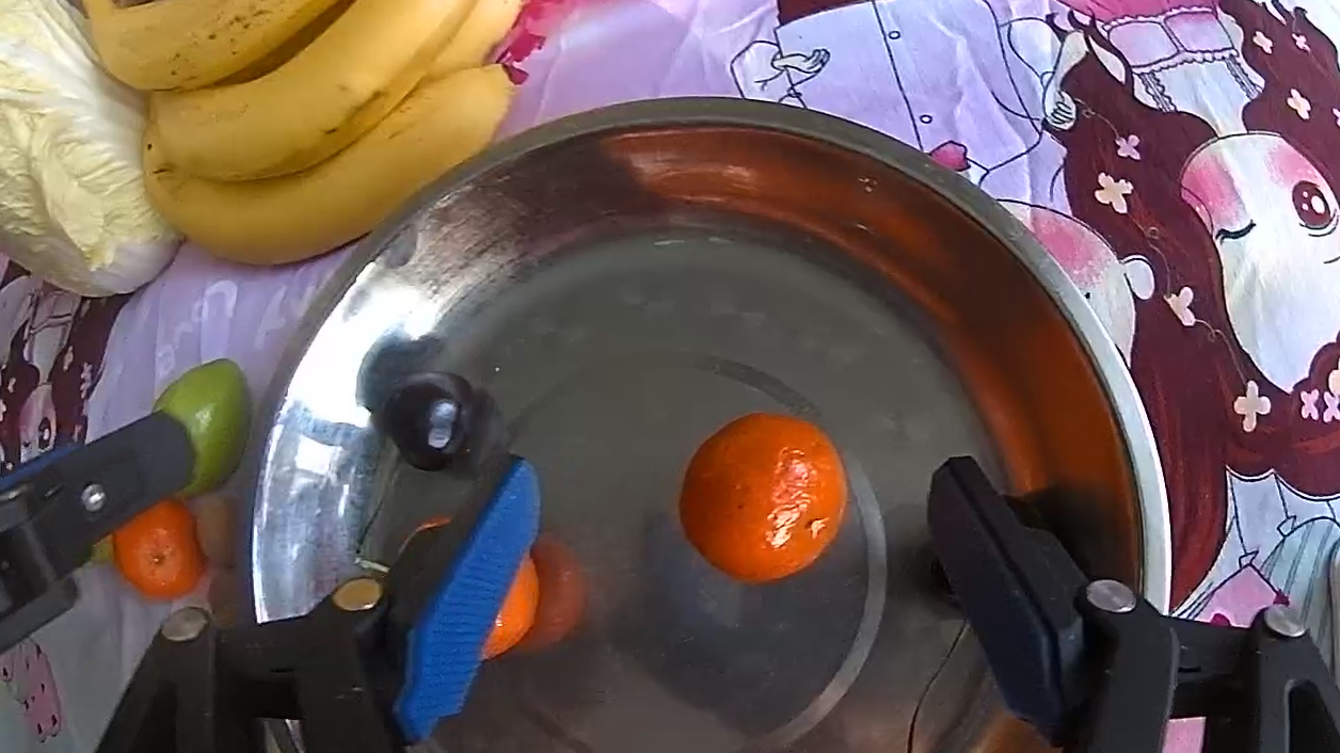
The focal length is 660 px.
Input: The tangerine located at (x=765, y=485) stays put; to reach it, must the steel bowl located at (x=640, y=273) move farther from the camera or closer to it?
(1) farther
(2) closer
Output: (2)
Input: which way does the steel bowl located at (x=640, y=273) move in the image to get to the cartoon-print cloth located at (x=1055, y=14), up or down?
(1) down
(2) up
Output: (2)
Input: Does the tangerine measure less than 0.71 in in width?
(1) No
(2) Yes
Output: (1)
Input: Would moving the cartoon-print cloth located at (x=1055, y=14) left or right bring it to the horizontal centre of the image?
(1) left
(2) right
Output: (1)
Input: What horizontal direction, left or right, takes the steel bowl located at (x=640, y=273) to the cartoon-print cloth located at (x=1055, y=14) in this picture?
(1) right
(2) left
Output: (1)
